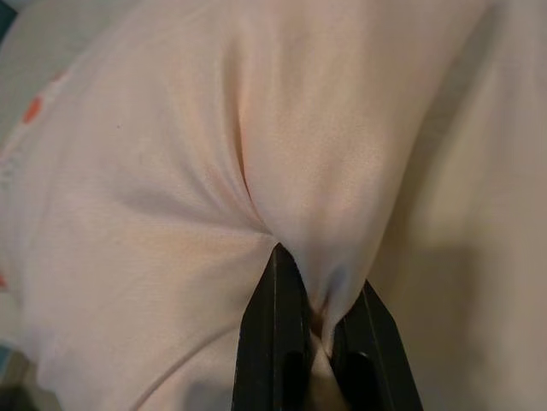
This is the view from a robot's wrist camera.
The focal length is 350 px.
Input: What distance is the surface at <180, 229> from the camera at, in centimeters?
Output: About 11.1 centimeters from the camera.
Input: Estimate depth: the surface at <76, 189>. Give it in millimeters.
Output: The surface at <76, 189> sits about 132 millimeters away.
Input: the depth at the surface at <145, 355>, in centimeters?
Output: It's about 10.1 centimeters away.
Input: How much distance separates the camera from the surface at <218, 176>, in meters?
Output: Roughly 0.099 meters from the viewpoint.
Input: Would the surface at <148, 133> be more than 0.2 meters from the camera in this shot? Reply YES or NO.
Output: NO.
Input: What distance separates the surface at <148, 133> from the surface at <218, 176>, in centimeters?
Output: Roughly 3.7 centimeters in a straight line.
